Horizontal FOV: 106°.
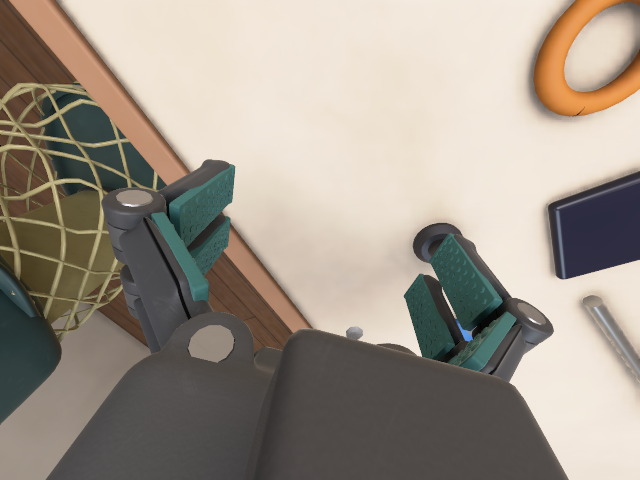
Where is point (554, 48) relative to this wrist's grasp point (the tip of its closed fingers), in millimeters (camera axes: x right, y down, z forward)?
(110, -95, -15)

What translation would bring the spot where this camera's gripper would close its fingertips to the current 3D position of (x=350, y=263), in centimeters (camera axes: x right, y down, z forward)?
(2.1, 2.1, 8.1)

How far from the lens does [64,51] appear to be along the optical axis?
14.6 centimetres

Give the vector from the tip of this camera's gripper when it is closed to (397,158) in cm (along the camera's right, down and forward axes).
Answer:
(4.6, -5.5, 3.0)

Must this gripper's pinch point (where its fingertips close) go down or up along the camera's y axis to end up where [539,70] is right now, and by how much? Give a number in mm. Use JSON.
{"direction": "up", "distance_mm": 89}

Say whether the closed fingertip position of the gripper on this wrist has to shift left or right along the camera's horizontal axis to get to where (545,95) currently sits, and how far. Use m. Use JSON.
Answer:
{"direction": "right", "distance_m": 0.116}

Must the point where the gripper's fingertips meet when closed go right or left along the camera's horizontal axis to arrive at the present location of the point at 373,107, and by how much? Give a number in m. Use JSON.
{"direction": "right", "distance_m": 0.027}

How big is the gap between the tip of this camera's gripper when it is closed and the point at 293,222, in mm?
71

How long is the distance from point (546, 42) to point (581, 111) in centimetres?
4.8

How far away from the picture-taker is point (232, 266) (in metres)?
1.274

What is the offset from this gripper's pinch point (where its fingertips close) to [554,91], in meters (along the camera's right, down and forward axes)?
(0.118, -0.078, -0.007)

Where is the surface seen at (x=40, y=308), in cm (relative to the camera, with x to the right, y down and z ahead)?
(-54.0, 13.2, 47.0)

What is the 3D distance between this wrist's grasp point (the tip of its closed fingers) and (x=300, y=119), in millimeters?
83

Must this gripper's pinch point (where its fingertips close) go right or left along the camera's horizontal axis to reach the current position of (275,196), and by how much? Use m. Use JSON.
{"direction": "left", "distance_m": 0.041}

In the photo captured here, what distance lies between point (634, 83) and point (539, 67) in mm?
47

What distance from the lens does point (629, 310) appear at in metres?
0.215

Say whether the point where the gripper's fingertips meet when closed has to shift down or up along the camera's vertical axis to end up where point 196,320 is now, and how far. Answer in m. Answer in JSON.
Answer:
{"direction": "down", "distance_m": 0.017}

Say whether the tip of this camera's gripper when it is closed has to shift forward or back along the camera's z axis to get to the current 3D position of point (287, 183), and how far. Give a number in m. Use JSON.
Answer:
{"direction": "forward", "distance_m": 0.047}

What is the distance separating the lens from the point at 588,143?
15.0 cm
